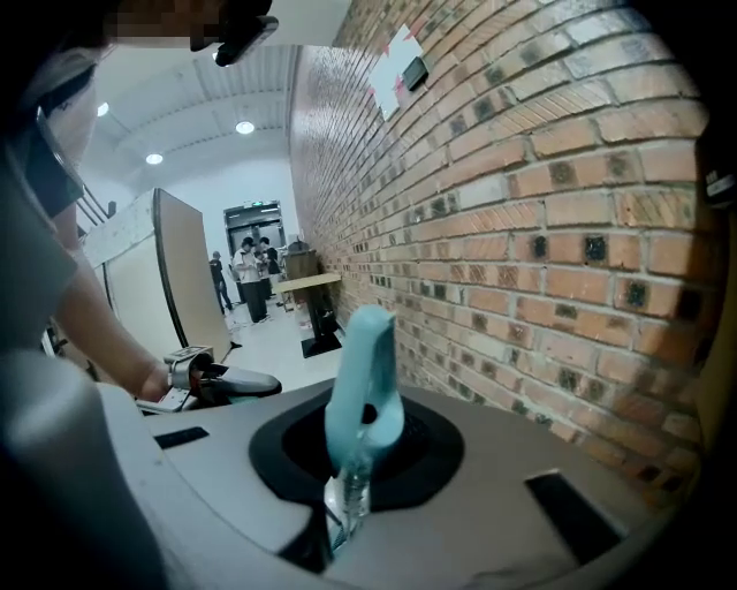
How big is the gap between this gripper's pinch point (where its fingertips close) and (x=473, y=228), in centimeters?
39.1

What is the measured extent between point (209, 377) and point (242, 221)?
644.2cm

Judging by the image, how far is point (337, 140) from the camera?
87.7 centimetres

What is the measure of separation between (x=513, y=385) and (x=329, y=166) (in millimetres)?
1546

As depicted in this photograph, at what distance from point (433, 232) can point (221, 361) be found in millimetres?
2247

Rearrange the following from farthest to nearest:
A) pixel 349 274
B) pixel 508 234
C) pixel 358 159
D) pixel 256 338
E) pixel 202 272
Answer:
1. pixel 256 338
2. pixel 202 272
3. pixel 349 274
4. pixel 358 159
5. pixel 508 234

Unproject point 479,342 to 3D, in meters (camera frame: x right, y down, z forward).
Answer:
(0.290, 0.123, 0.379)

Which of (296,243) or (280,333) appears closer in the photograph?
(280,333)

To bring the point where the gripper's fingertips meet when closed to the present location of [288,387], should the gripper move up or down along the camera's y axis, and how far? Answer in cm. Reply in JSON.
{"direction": "down", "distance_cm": 65.4}

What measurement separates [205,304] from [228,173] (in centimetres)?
562.9

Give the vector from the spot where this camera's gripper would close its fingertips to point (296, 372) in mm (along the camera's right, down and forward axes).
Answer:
(-552, 613, 1236)

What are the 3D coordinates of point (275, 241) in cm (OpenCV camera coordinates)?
(-288.3, -173.0, 529.3)

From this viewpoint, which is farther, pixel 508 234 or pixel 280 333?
pixel 280 333

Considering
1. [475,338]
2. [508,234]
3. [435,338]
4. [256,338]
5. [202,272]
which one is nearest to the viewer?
[508,234]

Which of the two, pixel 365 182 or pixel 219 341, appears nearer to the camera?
pixel 365 182

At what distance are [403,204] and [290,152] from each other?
5.886 meters

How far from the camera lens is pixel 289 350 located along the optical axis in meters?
1.736

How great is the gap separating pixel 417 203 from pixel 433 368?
55.3cm

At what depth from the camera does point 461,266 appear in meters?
0.393

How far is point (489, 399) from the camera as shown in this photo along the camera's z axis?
35.8 cm

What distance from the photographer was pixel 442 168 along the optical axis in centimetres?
35.6

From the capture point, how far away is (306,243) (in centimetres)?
343.1

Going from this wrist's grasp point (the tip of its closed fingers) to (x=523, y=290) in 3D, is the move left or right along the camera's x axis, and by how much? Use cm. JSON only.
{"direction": "right", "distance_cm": 31.2}

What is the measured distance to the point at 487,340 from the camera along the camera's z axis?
1.169 feet

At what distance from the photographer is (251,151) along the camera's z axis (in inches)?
169.51

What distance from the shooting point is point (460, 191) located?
0.335 meters

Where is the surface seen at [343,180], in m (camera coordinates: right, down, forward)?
(-0.118, -0.695, 0.956)
